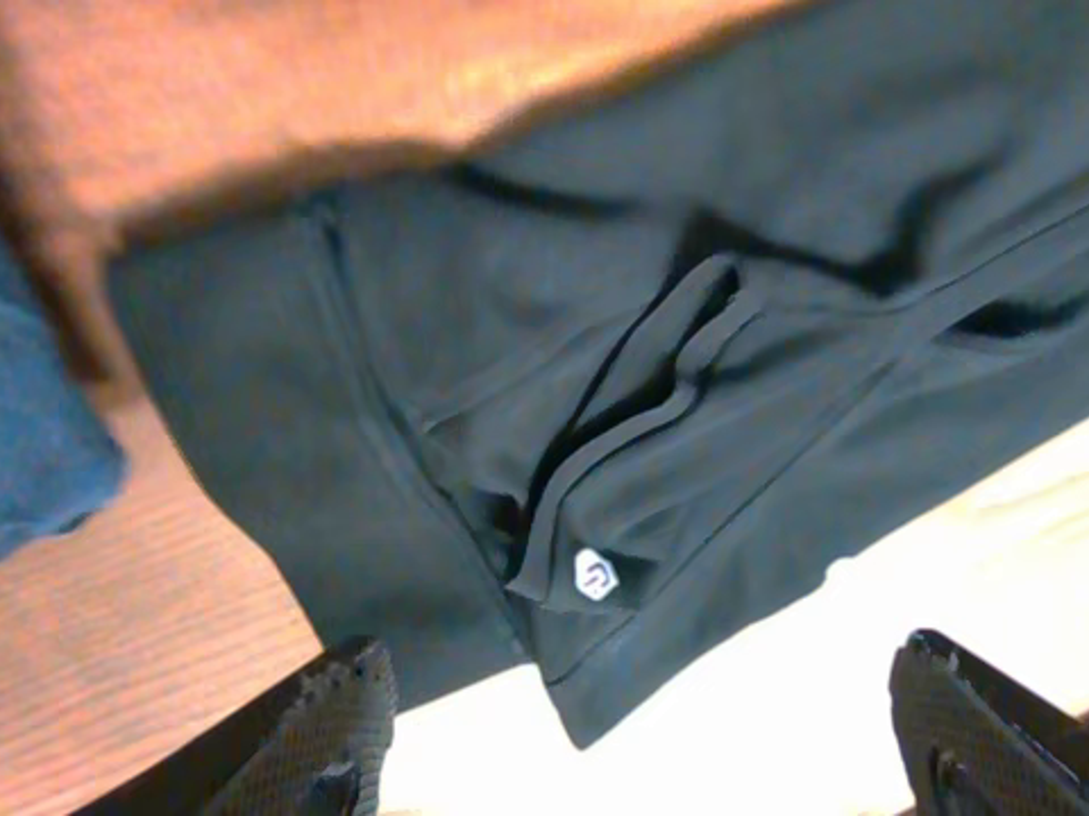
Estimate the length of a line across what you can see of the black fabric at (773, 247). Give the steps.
Real span ≈ 20.7 cm
Opposite edges: (704, 57), (880, 536)
Apparent span = √((880 - 704)² + (536 - 57)²) = 510 px
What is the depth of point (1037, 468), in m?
0.349
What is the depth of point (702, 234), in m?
0.259
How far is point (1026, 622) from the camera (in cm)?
37.0
